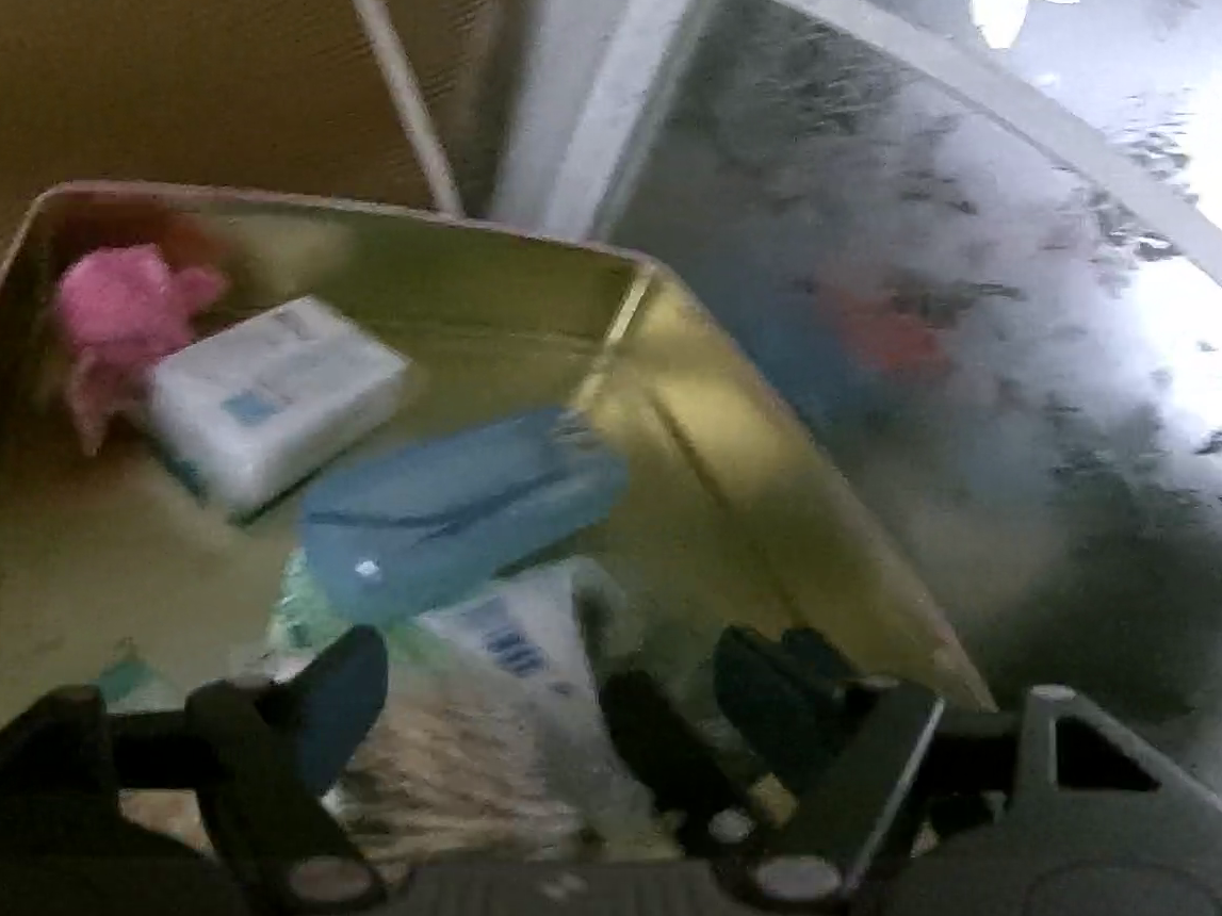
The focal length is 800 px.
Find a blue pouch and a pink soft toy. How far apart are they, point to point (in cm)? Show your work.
Blue pouch: at (458, 512), depth ≈ 25.7 cm
Pink soft toy: at (127, 311), depth ≈ 24.6 cm
Offset across the image ≈ 13.8 cm
Depth offset = 25.7 − 24.6 = 1.1 cm
Distance = √(offset across the image² + depth offset²) = √(13.8² + 1.1²) = 13.8 cm
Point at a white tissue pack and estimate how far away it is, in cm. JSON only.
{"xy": [276, 389], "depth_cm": 26.7}
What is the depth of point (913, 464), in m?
0.378
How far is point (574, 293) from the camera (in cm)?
38.7
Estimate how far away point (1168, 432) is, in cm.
27.6
